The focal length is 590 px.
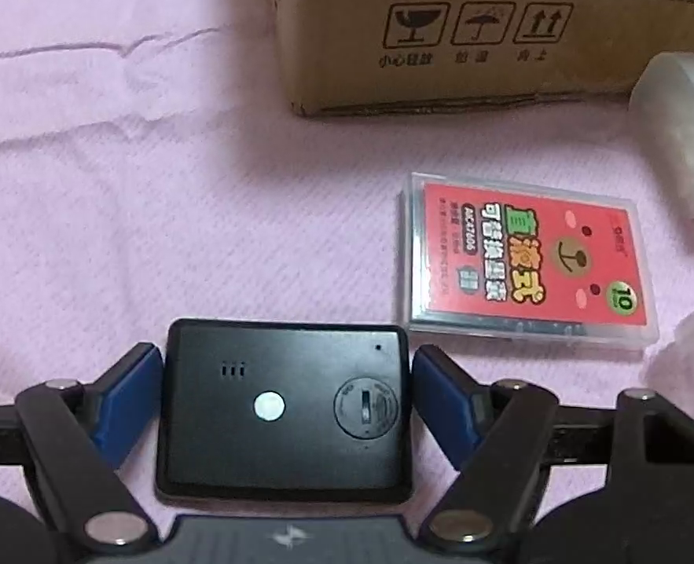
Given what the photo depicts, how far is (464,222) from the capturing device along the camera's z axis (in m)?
0.18

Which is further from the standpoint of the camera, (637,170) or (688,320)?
(637,170)

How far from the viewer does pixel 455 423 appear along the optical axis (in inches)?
4.78

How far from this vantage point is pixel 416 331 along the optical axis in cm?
17.0

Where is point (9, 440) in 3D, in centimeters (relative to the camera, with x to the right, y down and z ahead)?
(-5.7, 2.9, 8.7)

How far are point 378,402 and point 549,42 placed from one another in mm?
139

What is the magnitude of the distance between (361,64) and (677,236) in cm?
13.8

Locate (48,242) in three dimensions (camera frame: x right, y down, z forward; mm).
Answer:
(-95, -11, 170)

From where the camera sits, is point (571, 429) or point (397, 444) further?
point (397, 444)

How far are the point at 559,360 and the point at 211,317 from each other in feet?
0.35

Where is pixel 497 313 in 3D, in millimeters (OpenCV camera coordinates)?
(45, 10, 170)

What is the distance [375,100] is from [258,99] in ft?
0.14

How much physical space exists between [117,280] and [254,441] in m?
0.07

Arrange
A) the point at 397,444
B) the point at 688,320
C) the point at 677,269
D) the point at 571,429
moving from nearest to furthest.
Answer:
the point at 571,429, the point at 397,444, the point at 688,320, the point at 677,269

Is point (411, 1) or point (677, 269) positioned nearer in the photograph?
point (411, 1)

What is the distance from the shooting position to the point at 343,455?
0.459ft

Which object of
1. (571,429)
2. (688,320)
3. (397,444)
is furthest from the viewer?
(688,320)

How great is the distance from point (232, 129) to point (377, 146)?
0.169 ft

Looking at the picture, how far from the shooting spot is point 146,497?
139 millimetres

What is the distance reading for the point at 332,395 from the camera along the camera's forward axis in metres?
0.14

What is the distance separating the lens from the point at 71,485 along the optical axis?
0.07 m

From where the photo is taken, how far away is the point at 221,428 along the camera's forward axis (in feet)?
0.46

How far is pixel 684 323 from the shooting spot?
0.17m
